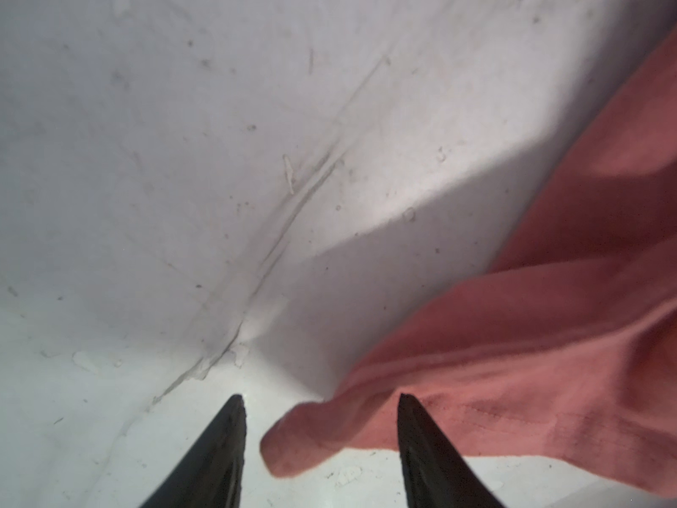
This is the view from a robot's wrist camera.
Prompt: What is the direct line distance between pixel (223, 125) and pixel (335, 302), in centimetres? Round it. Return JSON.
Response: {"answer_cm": 6}

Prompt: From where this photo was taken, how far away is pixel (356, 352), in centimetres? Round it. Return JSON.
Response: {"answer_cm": 11}

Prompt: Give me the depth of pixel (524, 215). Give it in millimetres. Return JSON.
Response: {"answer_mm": 90}

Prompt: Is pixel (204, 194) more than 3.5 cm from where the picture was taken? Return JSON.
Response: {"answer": true}

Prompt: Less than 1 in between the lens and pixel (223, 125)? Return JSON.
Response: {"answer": false}

